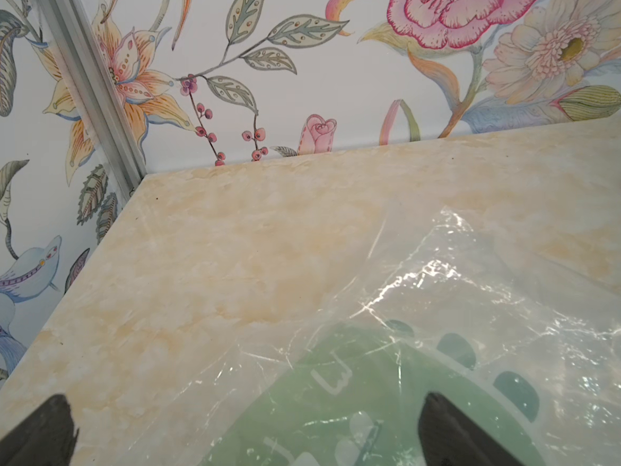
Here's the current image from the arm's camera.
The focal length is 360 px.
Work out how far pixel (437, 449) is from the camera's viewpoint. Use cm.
9.7 cm
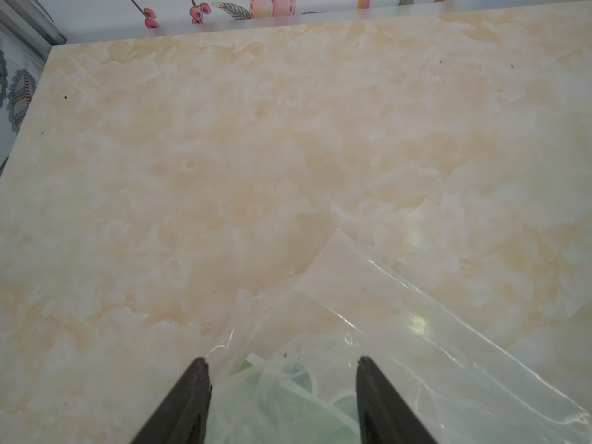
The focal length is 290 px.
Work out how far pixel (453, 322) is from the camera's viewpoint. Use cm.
17.6 cm
